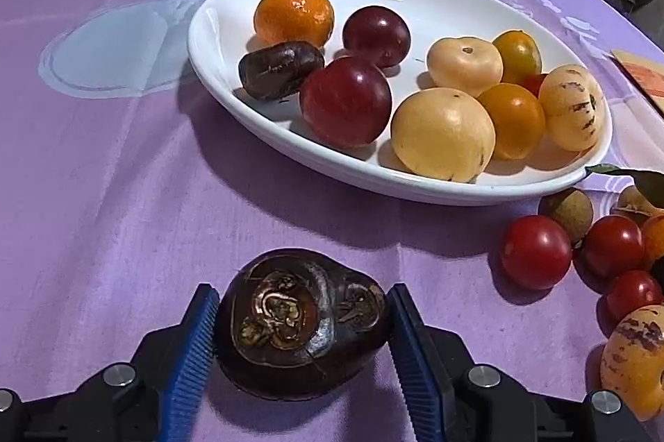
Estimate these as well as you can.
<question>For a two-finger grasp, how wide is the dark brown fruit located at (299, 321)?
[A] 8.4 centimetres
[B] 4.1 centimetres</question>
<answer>B</answer>
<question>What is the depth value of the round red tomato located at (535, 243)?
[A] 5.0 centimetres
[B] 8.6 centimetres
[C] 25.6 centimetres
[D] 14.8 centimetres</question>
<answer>D</answer>
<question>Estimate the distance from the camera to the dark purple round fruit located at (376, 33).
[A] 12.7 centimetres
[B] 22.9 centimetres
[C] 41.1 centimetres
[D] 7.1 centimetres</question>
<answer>B</answer>
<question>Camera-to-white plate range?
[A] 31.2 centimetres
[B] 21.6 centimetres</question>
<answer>A</answer>
